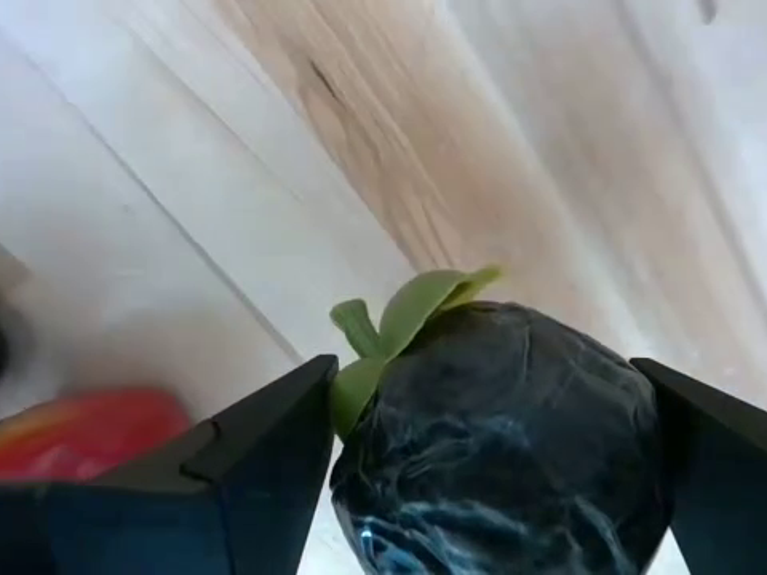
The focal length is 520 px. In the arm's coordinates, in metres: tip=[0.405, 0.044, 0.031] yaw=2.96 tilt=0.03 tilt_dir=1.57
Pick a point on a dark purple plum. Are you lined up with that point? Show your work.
Dark purple plum: pixel (499, 422)
Where the gripper would land: (487, 375)
Error right in the picture ≈ -0.001 m
Error up in the picture ≈ 0.011 m (measured parallel to the ground, though from here the point appears below the landing spot)
Picture right, in the arm's axes = (cos(yaw), sin(yaw)) = (cos(2.96), sin(2.96)) = (-0.984, 0.181)
Picture up, in the arm's axes = (-sin(yaw), cos(yaw)) = (-0.181, -0.984)
Move = error right · picture right + error up · picture up = -0.001 · (-0.984, 0.181) + 0.011 · (-0.181, -0.984) = (-0.001, -0.011) m
Goal = tip + move = (0.405, 0.044) + (-0.001, -0.011) = (0.404, 0.033) m
Length of the move = √((-0.001)² + (-0.011)²) = 0.011 m
Lined up (within 0.02 m)? 0.011 < 0.02, so yes
